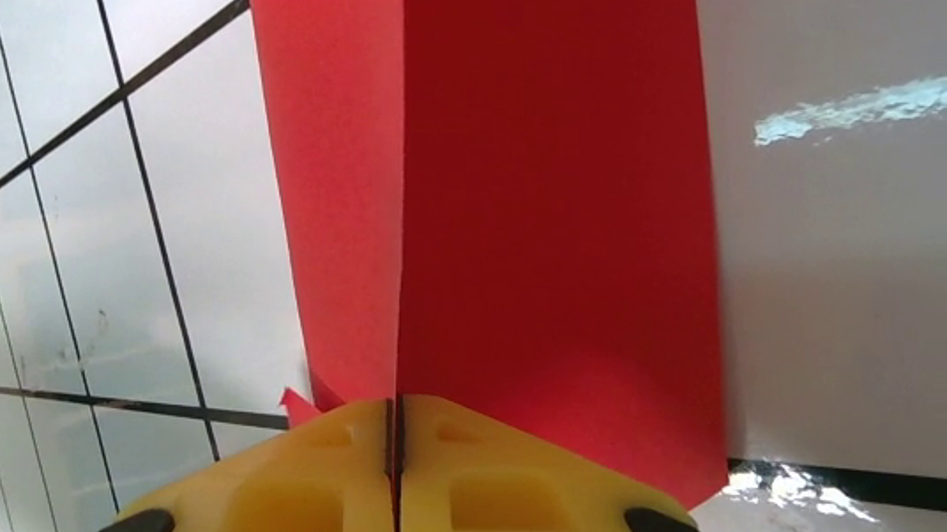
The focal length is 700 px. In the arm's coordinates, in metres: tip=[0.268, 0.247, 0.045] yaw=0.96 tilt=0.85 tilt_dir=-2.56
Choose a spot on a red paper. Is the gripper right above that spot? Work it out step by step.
Red paper: pixel (552, 273)
Where the gripper would land: (528, 365)
Offset right in the image ≈ 0.003 m
Offset up in the image ≈ 0.017 m
Image right, in the arm's axes = (cos(yaw), sin(yaw)) = (cos(0.96), sin(0.96)) = (0.574, 0.819)
Image up, in the arm's axes = (-sin(yaw), cos(yaw)) = (-0.819, 0.574)
Move = offset right × image right + offset up × image up = 0.003 × (0.574, 0.819) + 0.017 × (-0.819, 0.574) = (-0.012, 0.012) m
Goal = tip + move = (0.268, 0.247) + (-0.012, 0.012) = (0.256, 0.259) m
Distance to move = √((-0.012)² + 0.012²) = 0.017 m
Lined up (within 0.02 m)? 0.017 < 0.02, so yes
